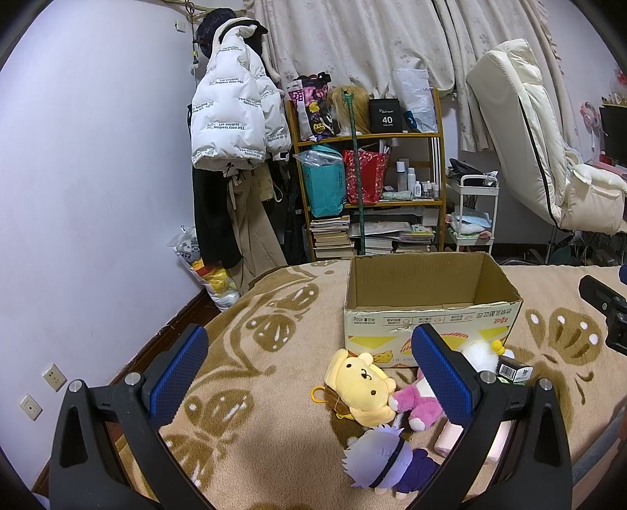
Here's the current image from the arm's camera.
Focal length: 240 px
What depth does the camera see the spot at pixel (x=318, y=294) at (centimeters)? Leave out the unit.

51.5

What depth does the camera see the spot at pixel (x=146, y=214) at (centimeters)? Leave out the unit.

90.9

What depth does the camera see the spot at pixel (x=321, y=361) at (centimeters)? Leave out the unit.

34.4

What depth does the camera see the spot at pixel (x=135, y=167) at (centimeters)? Leave out the unit.

81.9

What depth does the camera see the spot at pixel (x=198, y=260) at (centimeters)? Leave out the unit.

106.3

What depth does the camera see the spot at pixel (x=503, y=311) at (centimeters)? Leave out the unit.

22.7

does the spot at pixel (x=339, y=129) exceed 70 cm in distance from the camera
(yes/no)

Yes.

